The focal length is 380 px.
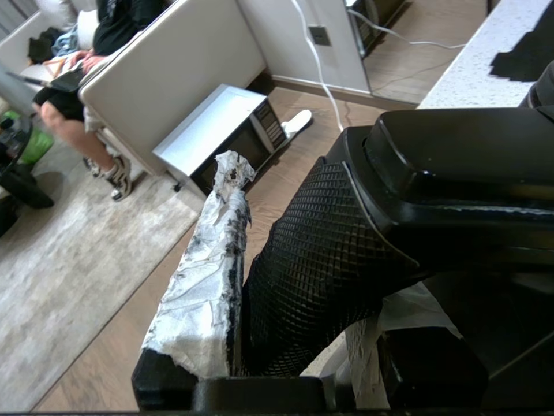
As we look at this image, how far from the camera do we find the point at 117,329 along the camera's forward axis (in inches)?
63.31

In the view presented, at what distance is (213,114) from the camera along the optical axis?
5.687 feet

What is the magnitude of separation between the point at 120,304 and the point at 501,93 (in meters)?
1.70

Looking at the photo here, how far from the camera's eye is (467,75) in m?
0.45

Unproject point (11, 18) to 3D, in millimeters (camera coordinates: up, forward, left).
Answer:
(1892, 3555, 2654)

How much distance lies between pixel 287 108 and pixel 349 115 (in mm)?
366

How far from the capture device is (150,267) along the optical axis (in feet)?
5.75

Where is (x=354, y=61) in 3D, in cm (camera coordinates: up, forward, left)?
(60.8, 158.5, -32.0)

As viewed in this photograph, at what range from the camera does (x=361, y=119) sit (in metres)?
1.73

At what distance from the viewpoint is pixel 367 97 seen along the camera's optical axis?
67.81 inches

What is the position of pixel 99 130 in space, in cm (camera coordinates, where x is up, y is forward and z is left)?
(38.8, 182.8, 89.6)

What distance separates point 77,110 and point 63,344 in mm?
1179

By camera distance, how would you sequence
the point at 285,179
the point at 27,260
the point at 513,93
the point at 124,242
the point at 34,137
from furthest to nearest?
the point at 34,137 > the point at 27,260 > the point at 124,242 > the point at 285,179 > the point at 513,93

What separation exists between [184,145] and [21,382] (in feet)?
4.45

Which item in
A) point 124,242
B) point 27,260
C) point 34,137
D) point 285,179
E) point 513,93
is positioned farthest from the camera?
point 34,137

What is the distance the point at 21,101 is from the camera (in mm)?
3625

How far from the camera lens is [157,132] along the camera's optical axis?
1.77 m

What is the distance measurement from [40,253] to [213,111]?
1482 mm

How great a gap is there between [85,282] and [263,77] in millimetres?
1495

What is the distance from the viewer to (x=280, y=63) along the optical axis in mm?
1955

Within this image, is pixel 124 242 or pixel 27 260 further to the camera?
pixel 27 260

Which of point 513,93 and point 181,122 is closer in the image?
point 513,93

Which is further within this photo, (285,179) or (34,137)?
(34,137)
